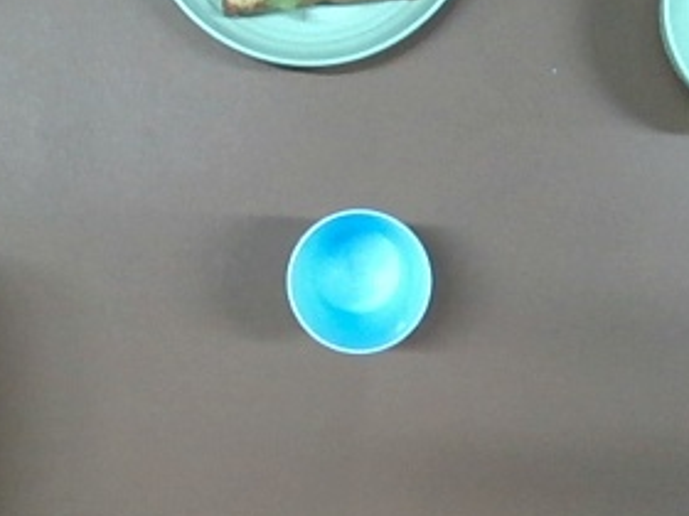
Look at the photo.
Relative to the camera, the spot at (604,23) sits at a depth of 58.4 cm.
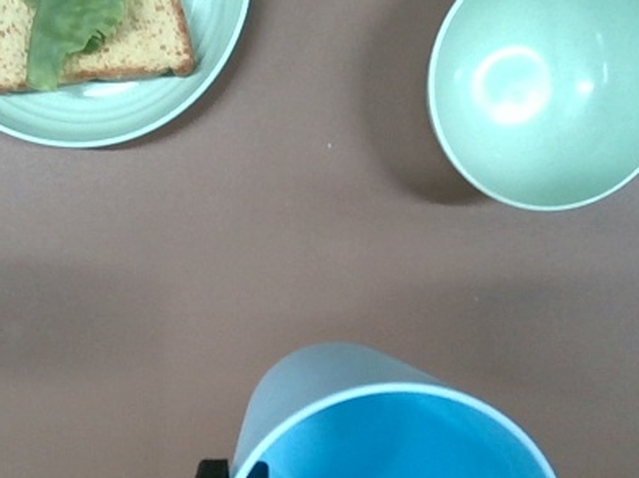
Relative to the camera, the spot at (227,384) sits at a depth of 40.1 cm.
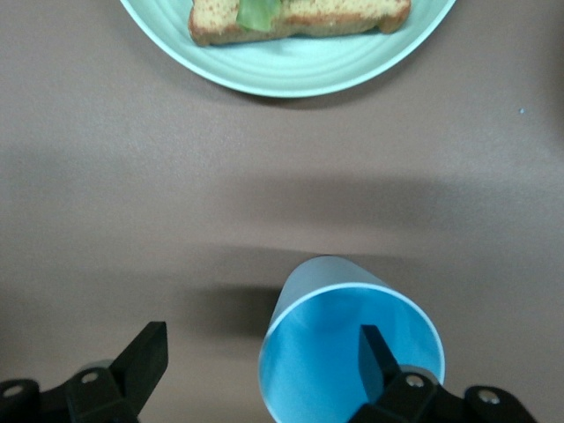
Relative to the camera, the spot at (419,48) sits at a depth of 20.0 cm.
